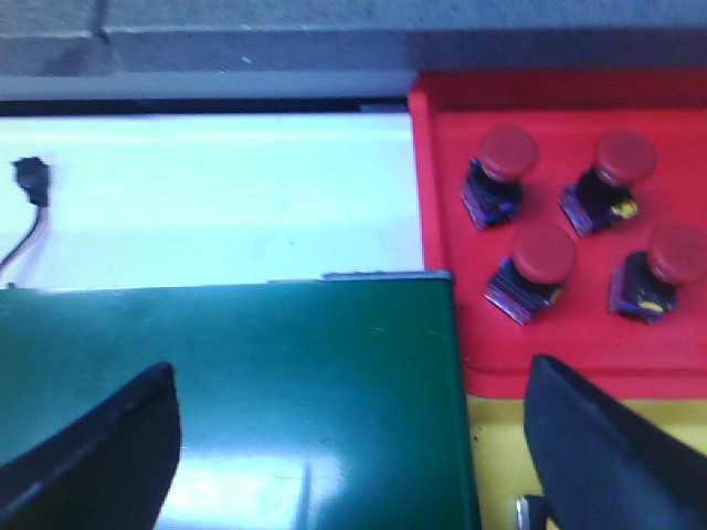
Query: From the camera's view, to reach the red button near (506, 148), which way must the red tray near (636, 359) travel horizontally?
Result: left
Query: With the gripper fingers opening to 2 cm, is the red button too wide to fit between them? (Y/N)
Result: Y
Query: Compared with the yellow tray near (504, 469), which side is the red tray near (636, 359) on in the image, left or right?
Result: right
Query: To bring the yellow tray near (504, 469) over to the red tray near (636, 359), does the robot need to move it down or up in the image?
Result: up
